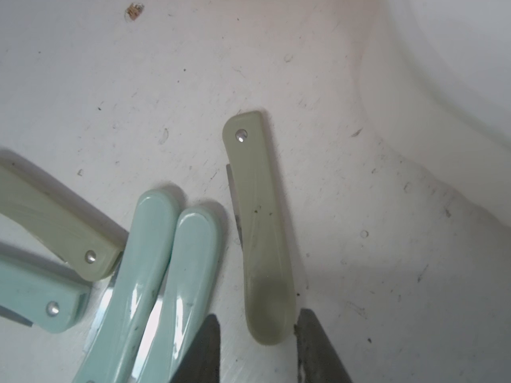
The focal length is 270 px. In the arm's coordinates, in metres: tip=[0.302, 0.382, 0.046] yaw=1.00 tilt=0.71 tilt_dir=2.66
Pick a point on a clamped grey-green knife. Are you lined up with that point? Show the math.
Clamped grey-green knife: pixel (269, 282)
Spot straight below the gripper: (251, 311)
Gap right in the picture ≈ 0.008 m
Gap up in the picture ≈ 0.012 m
Picture right, in the arm's axes = (cos(yaw), sin(yaw)) = (cos(1.00), sin(1.00)) = (0.540, 0.841)
Picture up, in the arm's axes = (-sin(yaw), cos(yaw)) = (-0.841, 0.540)
Move = gap right * picture right + gap up * picture up = 0.008 * (0.540, 0.841) + 0.012 * (-0.841, 0.540) = (-0.006, 0.013) m
New position = tip + move = (0.302, 0.382) + (-0.006, 0.013) = (0.296, 0.395) m
Length of the move = sqrt((-0.006)^2 + 0.013^2) = 0.014 m
Lined up (within 0.02 m)? 0.014 < 0.02, so yes
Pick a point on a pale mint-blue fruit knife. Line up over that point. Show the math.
Pale mint-blue fruit knife: pixel (18, 290)
Spot straight below the gripper: (251, 311)
Gap right in the picture ≈ -0.112 m
Gap up in the picture ≈ 0.006 m
Picture right, in the arm's axes = (cos(yaw), sin(yaw)) = (cos(1.00), sin(1.00)) = (0.540, 0.841)
Picture up, in the arm's axes = (-sin(yaw), cos(yaw)) = (-0.841, 0.540)
Move = gap right * picture right + gap up * picture up = -0.112 * (0.540, 0.841) + 0.006 * (-0.841, 0.540) = (-0.066, -0.091) m
New position = tip + move = (0.302, 0.382) + (-0.066, -0.091) = (0.236, 0.291) m
Length of the move = sqrt((-0.066)^2 + (-0.091)^2) = 0.112 m
Lined up already (within 0.02 m)? 0.112 >= 0.02, so no
